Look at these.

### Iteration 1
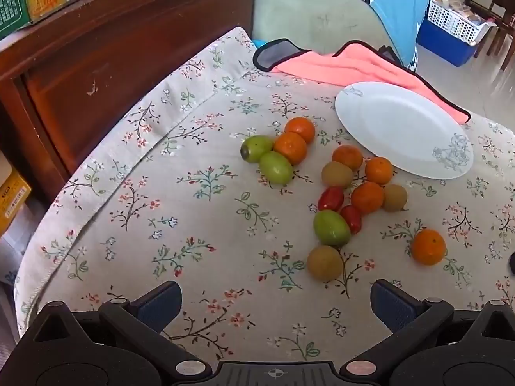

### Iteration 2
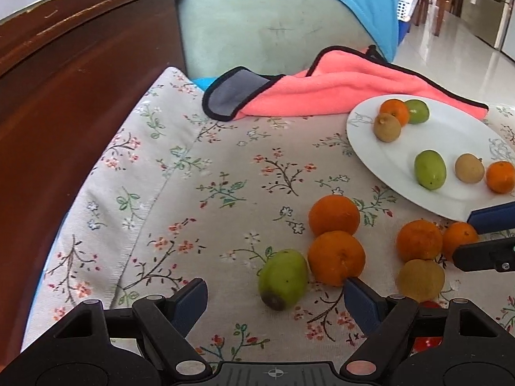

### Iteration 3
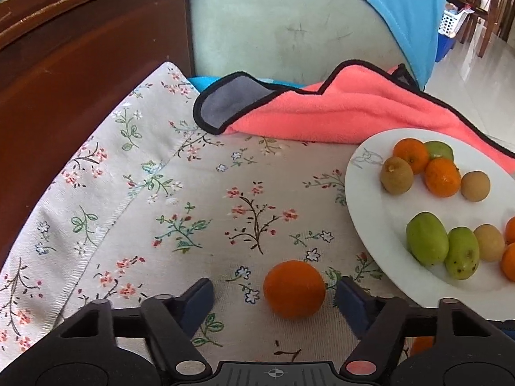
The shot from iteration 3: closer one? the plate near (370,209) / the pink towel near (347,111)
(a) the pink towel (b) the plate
b
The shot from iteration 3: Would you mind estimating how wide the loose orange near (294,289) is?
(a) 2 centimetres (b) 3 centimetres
b
